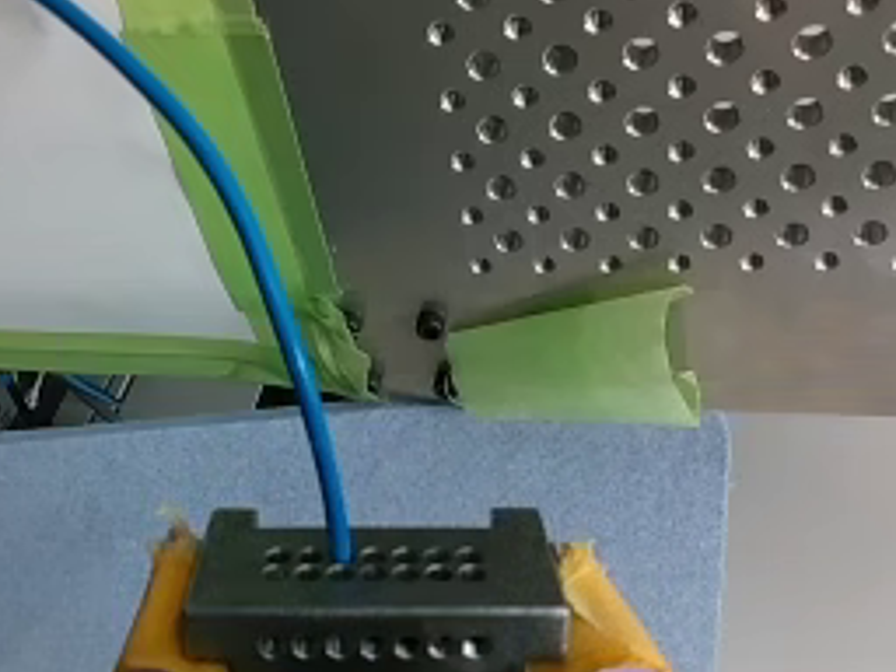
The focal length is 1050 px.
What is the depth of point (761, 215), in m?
0.30
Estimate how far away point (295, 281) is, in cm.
36.5
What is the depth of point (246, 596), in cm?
11.1
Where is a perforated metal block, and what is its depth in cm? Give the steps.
Position in the image: (428, 617)
Endpoints: (190, 600), (561, 600)
Size in the image = 561 - 190 = 371 px
Actual size ≈ 3.9 cm
Depth = focal length * actual size / size in the image = 1050 * 3.9 / 371 = 11.0 cm
